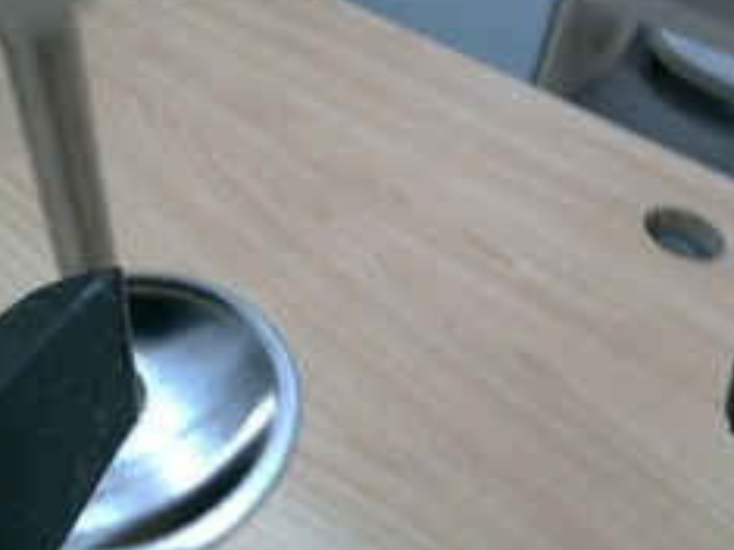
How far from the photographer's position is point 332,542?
0.252 meters

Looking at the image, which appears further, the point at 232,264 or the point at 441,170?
the point at 441,170

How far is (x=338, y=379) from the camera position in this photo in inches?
11.99

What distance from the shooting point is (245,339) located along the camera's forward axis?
309 millimetres

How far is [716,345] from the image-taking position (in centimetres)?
34.6

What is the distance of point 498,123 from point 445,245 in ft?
0.473

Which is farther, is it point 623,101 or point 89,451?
point 623,101

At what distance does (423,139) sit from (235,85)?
0.138 meters

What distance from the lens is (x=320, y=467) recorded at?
273 millimetres

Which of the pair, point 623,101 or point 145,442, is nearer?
point 145,442

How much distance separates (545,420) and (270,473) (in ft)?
0.402

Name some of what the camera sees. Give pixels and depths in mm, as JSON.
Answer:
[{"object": "pole", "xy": [64, 160], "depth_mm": 193}]

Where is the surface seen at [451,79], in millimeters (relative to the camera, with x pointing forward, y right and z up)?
(514, 65, 150)

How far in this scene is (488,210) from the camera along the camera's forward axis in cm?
40.4

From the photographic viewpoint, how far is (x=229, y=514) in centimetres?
25.2

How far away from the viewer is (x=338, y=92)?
1.581 ft

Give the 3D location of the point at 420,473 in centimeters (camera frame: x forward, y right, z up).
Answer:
(27.6, 2.1, -8.0)

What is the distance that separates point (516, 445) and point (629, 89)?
1.784 meters
